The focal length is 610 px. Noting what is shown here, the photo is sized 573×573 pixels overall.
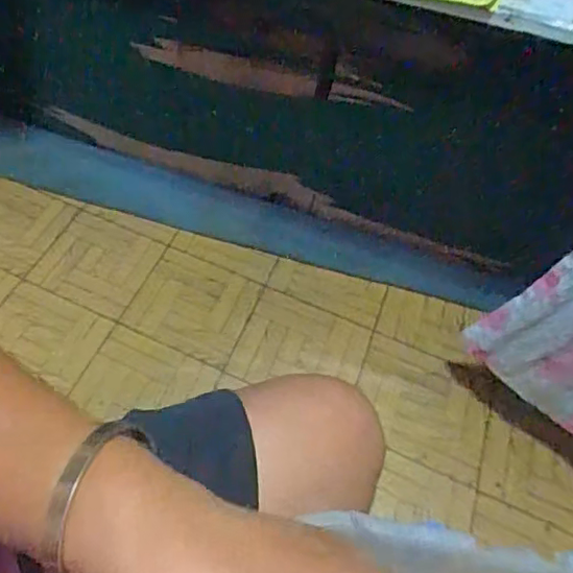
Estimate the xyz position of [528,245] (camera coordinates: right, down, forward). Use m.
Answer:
(0.444, -0.079, 1.184)

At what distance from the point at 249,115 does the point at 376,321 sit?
461 millimetres

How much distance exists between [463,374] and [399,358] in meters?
0.111

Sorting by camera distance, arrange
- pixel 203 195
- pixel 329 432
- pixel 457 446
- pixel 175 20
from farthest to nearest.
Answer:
pixel 203 195 > pixel 457 446 > pixel 175 20 > pixel 329 432

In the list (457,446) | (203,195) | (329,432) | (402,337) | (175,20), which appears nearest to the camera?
(329,432)

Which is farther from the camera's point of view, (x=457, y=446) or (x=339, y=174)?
(x=339, y=174)

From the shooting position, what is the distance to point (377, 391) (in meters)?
1.092

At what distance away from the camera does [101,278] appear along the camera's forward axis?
45.31 inches

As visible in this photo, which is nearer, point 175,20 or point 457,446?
point 175,20

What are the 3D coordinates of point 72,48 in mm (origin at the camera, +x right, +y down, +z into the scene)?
(-399, -444, 1072)

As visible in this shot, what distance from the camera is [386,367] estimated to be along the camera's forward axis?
3.674 ft

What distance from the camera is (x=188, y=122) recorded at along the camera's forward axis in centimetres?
122.1

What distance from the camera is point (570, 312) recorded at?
2.693 feet

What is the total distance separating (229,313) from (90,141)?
20.82 inches

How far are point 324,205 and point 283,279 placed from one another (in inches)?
7.66

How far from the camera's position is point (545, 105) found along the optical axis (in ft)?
3.517

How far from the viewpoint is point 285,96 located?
3.644 ft

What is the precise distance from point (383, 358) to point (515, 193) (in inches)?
15.55

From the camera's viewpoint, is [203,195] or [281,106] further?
[203,195]

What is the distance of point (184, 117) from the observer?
121.4 cm

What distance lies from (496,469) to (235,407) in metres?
0.716

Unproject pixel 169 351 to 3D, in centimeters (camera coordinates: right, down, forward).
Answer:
(-20.9, 11.3, 107.4)

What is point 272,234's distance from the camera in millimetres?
1339
